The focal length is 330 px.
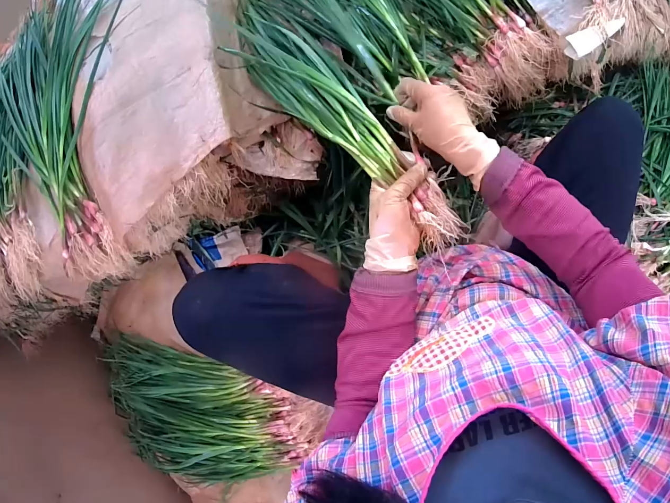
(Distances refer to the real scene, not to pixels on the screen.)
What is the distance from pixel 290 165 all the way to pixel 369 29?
0.910 ft

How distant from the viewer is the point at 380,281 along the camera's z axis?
376mm

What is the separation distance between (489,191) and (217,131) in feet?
1.206

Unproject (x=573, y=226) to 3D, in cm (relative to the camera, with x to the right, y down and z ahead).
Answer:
(26.3, -2.1, 29.1)

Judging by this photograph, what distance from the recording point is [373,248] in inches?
14.96

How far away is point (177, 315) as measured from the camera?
373 mm

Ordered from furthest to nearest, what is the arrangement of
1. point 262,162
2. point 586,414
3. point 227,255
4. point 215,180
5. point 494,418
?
point 227,255, point 262,162, point 215,180, point 494,418, point 586,414

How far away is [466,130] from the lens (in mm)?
333

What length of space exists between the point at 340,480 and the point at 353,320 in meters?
0.205

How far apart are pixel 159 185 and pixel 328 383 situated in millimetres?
355

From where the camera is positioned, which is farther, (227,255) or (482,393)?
(227,255)

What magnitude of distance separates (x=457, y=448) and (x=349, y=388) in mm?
197

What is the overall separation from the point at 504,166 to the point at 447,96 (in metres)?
0.105

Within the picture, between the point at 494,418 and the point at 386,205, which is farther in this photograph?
the point at 386,205

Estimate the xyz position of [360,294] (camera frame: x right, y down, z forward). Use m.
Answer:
(0.030, 0.051, 0.387)

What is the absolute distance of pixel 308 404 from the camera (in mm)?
643

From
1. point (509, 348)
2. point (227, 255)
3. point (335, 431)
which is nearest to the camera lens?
point (509, 348)

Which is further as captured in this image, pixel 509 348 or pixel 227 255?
pixel 227 255

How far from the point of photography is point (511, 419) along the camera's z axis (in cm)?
20.5

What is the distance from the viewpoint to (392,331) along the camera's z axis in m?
0.376

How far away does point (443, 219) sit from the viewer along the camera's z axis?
0.395m

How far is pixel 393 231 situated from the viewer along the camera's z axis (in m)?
0.373

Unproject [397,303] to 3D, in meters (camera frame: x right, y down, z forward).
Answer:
(0.072, 0.062, 0.375)
